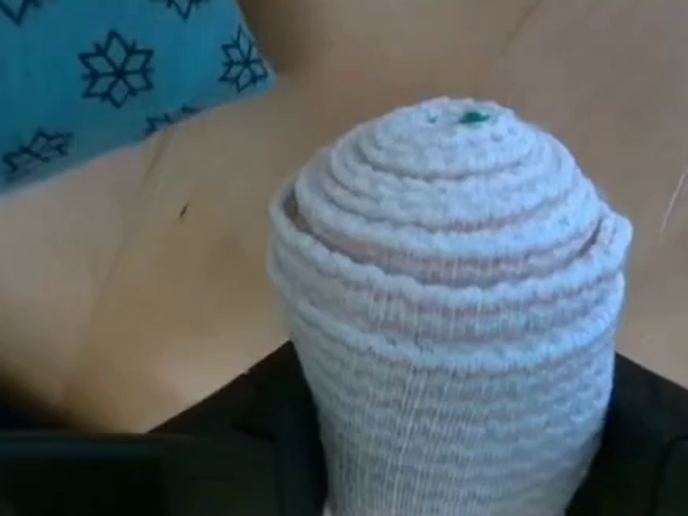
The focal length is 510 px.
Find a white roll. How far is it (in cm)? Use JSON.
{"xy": [452, 309], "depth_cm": 6.2}
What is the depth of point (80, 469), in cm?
3.5
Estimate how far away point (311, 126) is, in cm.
10.5
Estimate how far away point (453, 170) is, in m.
0.07
